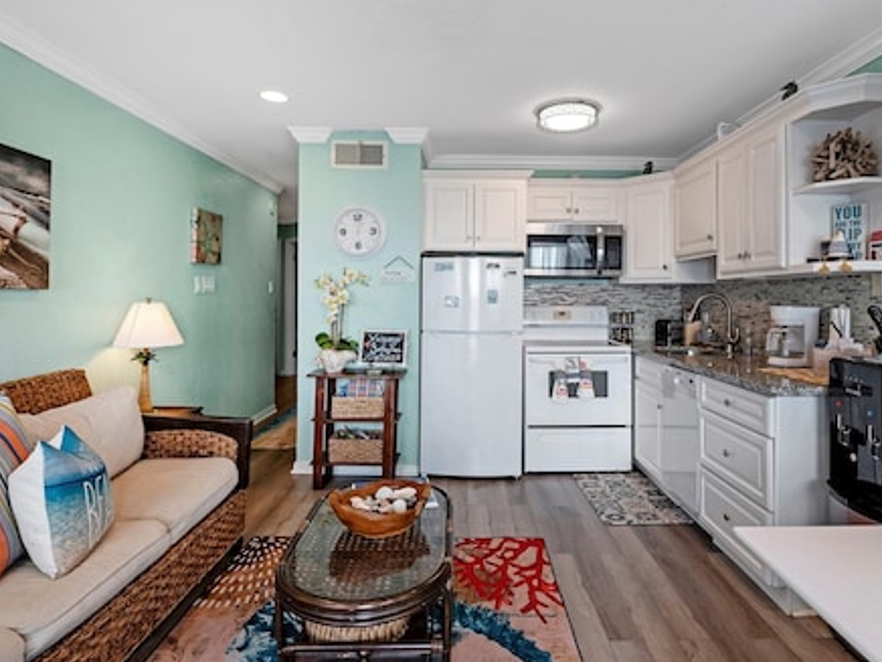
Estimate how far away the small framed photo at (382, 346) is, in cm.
370.7
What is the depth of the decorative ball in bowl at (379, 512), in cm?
178.7
